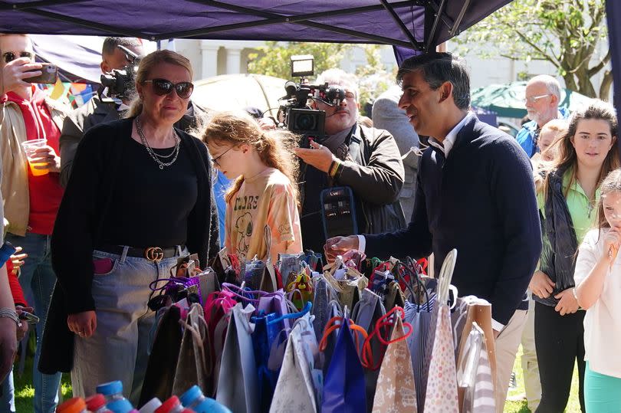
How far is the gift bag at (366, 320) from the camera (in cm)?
231.8
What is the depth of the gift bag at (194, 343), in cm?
223.6
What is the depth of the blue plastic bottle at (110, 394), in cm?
152.8
